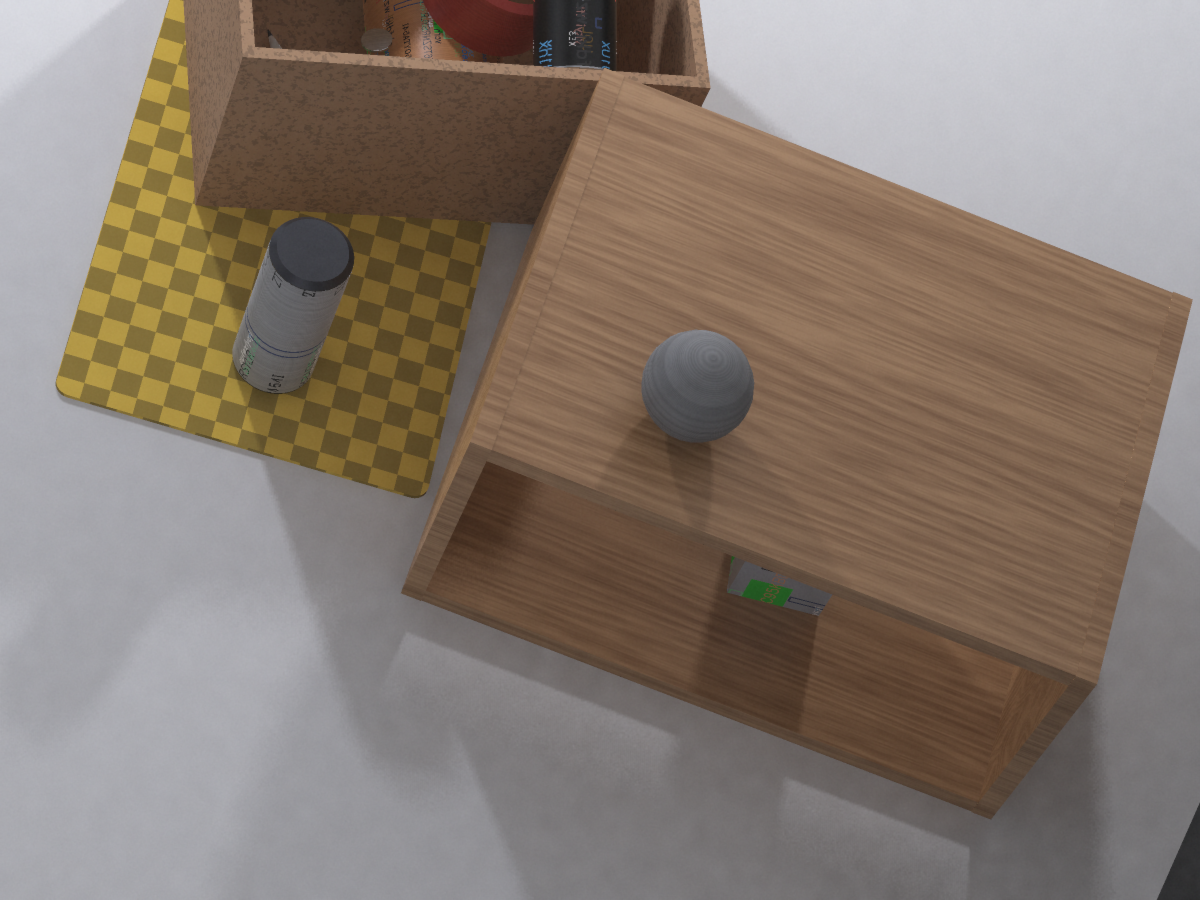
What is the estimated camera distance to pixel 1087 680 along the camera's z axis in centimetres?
254.7

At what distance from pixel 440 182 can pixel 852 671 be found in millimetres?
414

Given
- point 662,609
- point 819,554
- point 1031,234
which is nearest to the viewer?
point 819,554

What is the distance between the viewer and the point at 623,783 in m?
2.655

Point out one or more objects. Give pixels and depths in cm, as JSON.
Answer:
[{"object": "can", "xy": [292, 304], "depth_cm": 263.1}, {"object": "coin", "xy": [376, 40], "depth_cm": 279.0}]

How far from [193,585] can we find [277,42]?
40.8 cm

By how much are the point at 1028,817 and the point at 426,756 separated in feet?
1.277

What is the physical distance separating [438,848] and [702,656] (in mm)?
219

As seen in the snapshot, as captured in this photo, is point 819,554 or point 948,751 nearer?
point 819,554

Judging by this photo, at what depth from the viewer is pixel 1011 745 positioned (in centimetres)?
266.1

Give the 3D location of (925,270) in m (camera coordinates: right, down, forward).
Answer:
(0.202, -0.111, 2.666)

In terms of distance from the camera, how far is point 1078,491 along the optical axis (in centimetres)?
261.3

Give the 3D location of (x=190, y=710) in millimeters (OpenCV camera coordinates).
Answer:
(-248, 158, 2604)

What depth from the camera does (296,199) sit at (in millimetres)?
2786

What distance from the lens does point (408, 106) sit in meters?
2.704

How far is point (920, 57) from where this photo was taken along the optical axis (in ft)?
9.832

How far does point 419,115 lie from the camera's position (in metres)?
2.714

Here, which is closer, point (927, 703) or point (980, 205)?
point (927, 703)
